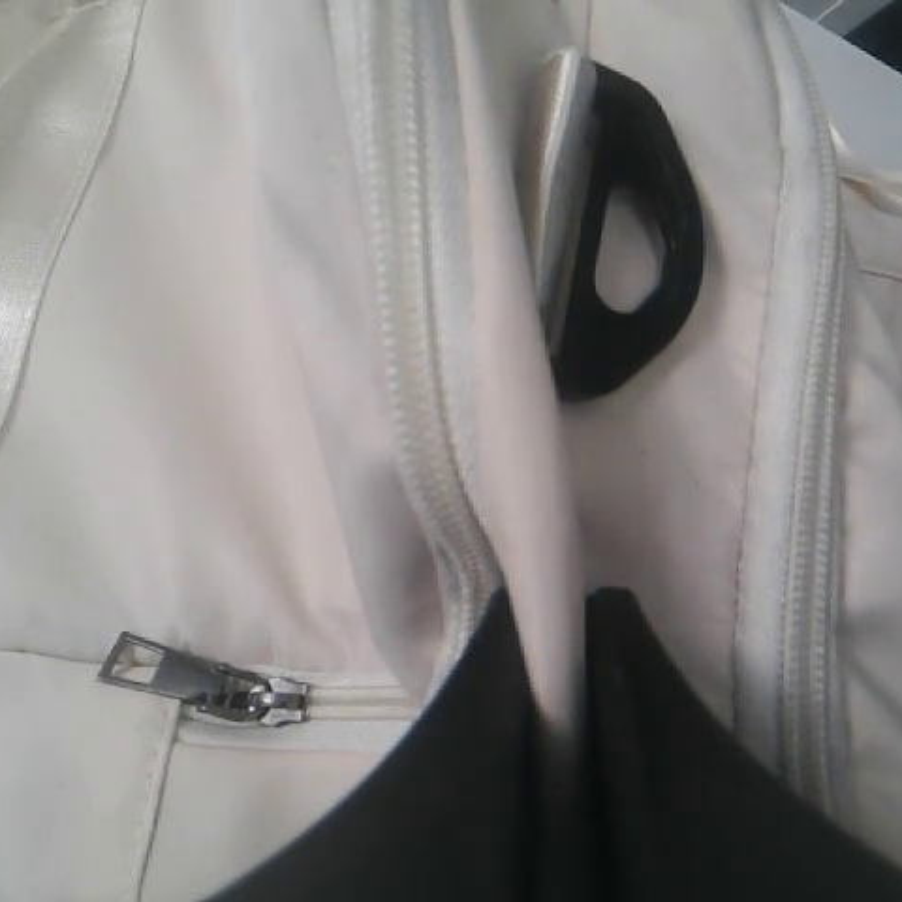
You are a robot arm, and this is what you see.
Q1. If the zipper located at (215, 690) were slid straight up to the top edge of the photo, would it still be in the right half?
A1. no

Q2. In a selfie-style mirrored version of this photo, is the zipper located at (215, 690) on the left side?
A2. no

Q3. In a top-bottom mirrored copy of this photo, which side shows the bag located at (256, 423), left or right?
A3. left

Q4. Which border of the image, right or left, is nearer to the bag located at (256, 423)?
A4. left

